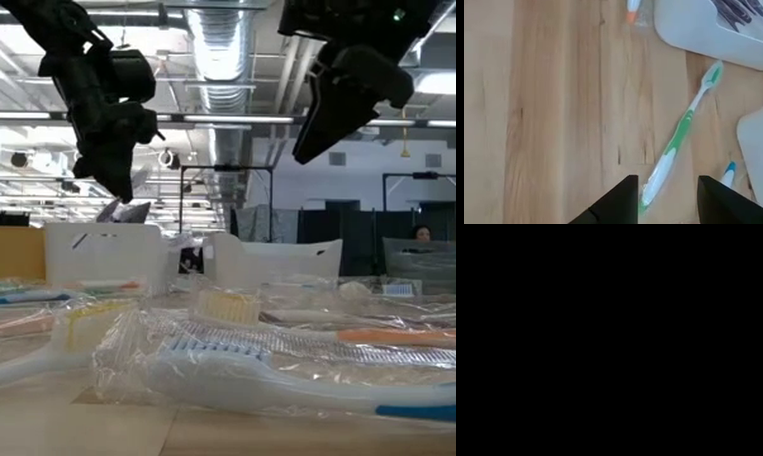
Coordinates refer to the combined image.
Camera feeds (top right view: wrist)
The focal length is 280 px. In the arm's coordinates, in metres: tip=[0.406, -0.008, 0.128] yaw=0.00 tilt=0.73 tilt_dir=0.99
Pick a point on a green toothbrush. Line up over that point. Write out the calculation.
Green toothbrush: at (680, 133)
Going straight down, the gripper lands at: (580, 195)
Error right in the image ≈ 0.099 m
Error up in the image ≈ 0.064 m
Image right, in the arm's axes = (cos(yaw), sin(yaw)) = (cos(0.00), sin(0.00)) = (1.000, 0.000)
Image up, in the arm's axes = (-sin(yaw), cos(yaw)) = (0.000, 1.000)
Move = error right * image right + error up * image up = 0.099 * (1.000, 0.000) + 0.064 * (0.000, 1.000) = (0.099, 0.064) m
Goal = tip + move = (0.406, -0.008) + (0.099, 0.064) = (0.505, 0.056) m
Length of the move = sqrt(0.099^2 + 0.064^2) = 0.118 m
Lined up before the move (within 0.02 m)? 0.118 >= 0.02, so no
